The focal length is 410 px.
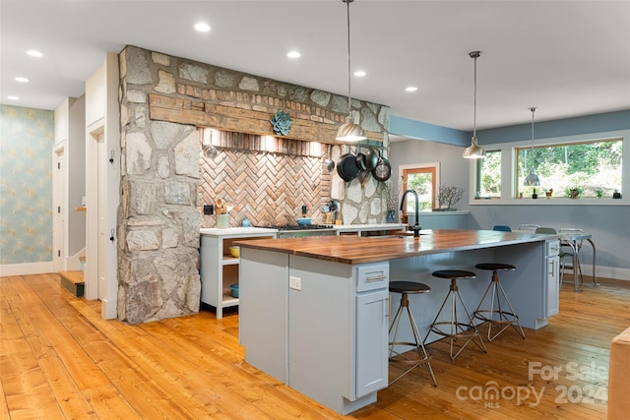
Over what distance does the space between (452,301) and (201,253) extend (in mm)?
2555

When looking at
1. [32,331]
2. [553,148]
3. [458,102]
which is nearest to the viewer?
[32,331]

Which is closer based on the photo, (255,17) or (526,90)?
(255,17)

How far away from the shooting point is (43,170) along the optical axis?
6512 mm

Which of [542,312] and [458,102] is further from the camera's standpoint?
[458,102]

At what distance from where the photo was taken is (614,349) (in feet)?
4.14

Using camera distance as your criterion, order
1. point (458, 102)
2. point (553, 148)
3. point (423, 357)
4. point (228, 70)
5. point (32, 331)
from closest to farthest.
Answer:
point (423, 357)
point (32, 331)
point (228, 70)
point (458, 102)
point (553, 148)

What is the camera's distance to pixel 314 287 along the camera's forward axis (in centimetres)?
237

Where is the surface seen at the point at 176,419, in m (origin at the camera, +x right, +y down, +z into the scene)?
(-0.73, 1.10, 2.18)

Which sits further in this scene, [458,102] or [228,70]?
[458,102]

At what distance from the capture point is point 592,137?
6.76 m

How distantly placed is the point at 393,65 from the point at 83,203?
4691 millimetres

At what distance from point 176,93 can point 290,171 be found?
1808 mm

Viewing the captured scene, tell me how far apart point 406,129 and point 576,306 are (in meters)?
3.74

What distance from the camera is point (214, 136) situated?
185 inches

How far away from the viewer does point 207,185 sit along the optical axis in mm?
4723

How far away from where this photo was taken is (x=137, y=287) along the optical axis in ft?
12.9

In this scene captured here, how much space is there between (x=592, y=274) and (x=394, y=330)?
5.35m

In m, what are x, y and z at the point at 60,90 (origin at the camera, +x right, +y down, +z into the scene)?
(-3.36, -1.57, 5.46)

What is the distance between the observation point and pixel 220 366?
289 cm

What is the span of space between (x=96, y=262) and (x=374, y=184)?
3.83 metres

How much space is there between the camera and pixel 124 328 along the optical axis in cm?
378

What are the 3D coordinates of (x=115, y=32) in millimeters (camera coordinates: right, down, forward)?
(-1728, -1536, 3590)
